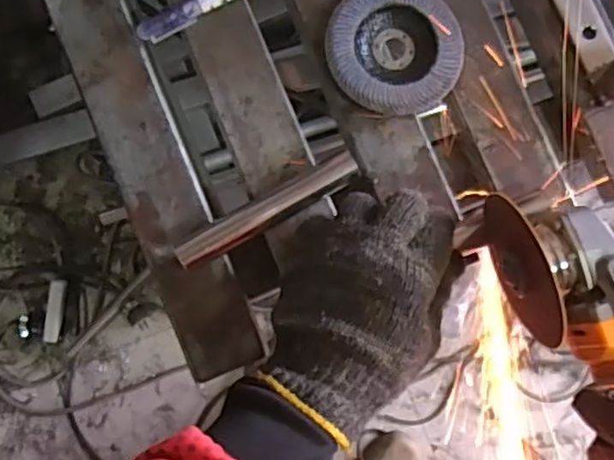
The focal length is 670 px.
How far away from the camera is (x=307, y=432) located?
0.35 meters

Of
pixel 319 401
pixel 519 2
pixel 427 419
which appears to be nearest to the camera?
pixel 319 401

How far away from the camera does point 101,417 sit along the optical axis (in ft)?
3.95

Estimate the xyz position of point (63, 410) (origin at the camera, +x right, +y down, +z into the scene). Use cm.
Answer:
(-42.3, 31.4, 118.9)

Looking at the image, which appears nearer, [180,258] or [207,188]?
[180,258]

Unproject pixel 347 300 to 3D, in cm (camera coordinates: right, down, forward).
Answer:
(2.2, 3.8, 36.5)

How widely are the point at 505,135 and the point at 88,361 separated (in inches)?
38.20

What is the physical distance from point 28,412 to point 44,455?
0.257 ft

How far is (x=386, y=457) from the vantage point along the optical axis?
46.45 inches

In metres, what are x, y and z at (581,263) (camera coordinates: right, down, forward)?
(0.155, 0.019, 0.374)

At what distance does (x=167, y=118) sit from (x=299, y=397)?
0.664ft

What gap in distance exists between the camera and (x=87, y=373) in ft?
3.95

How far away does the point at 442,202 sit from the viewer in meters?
0.44

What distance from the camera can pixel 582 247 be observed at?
1.227ft

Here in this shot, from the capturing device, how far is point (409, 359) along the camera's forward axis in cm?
36.7

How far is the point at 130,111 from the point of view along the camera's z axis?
442mm

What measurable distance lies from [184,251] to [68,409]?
90.1cm

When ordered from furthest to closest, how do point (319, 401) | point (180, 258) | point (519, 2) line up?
point (519, 2)
point (180, 258)
point (319, 401)

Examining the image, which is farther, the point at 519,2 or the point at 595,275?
the point at 519,2

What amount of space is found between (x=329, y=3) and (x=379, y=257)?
19.1 centimetres

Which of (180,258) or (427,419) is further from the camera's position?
(427,419)

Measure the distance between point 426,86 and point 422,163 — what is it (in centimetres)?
5.0

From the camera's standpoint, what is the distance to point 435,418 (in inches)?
48.45
